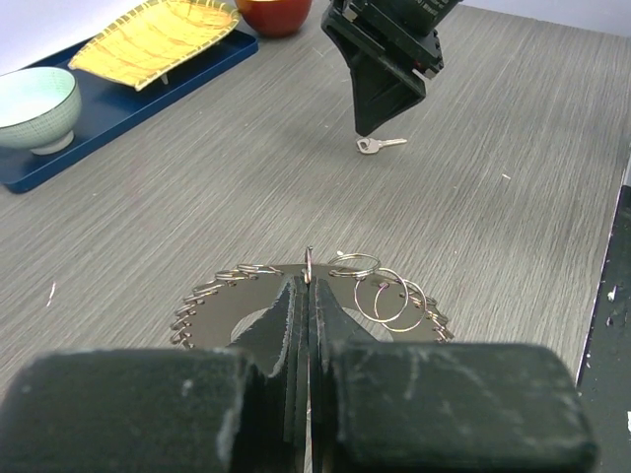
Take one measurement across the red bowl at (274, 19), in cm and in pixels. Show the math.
Actual size ~ 8.6 cm
Opposite edges: (244, 18), (306, 18)
Size in the image = 306 - 244 = 62 px
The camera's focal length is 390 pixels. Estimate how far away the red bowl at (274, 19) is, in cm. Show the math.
Depth = focal length * actual size / size in the image = 390 * 8.6 / 62 = 54.1 cm
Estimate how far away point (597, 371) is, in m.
0.26
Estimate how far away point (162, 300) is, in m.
0.31
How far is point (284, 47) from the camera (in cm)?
54.2
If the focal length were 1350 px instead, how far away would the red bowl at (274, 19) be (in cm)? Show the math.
Depth = focal length * actual size / size in the image = 1350 * 8.6 / 62 = 187.3 cm
